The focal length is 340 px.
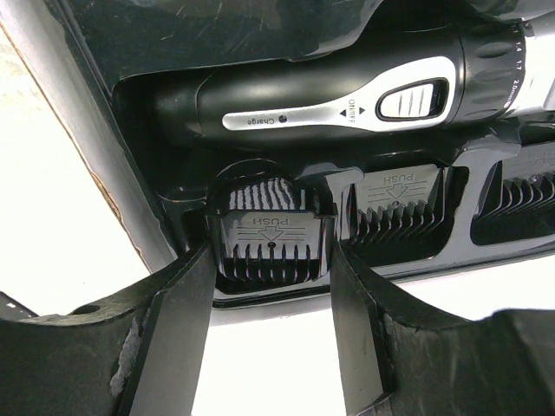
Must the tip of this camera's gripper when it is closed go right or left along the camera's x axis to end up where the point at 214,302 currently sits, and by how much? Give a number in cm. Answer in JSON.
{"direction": "left", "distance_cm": 1.9}

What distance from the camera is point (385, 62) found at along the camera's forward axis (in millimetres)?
103

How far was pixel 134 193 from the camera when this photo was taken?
0.113 metres

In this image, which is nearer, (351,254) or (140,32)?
(140,32)

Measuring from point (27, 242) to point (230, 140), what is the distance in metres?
0.155

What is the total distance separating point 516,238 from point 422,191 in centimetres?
5.9

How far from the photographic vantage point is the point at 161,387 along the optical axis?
0.075m

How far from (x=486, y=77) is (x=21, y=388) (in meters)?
0.134

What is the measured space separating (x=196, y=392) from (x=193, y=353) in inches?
0.50

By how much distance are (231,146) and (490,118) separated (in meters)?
0.093

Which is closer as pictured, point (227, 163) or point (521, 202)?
point (227, 163)

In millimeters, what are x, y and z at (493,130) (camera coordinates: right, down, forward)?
(78, -28, 125)

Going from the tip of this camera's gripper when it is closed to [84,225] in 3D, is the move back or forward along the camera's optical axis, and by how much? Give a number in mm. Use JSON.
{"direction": "forward", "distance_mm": 43}

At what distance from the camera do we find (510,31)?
10.4 cm

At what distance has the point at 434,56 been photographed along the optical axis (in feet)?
0.342

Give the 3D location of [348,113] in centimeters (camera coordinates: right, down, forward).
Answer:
(2.1, -3.0, 11.1)

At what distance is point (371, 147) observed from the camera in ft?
0.412

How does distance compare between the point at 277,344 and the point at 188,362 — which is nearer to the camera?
the point at 188,362

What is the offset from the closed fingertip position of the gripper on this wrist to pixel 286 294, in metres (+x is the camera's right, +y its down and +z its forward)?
(0.006, 0.024, 0.016)

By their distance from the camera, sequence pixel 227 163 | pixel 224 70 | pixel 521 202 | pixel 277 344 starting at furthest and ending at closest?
pixel 277 344 → pixel 521 202 → pixel 227 163 → pixel 224 70

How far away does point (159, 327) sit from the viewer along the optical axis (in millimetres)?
70

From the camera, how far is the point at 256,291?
0.530 feet

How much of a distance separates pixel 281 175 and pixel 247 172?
13mm

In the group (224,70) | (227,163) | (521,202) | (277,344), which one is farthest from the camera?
(277,344)

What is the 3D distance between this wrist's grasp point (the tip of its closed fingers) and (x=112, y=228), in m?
0.105

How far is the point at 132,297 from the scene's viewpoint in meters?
0.084

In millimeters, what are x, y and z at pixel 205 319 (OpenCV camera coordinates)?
(-25, 35, 106)
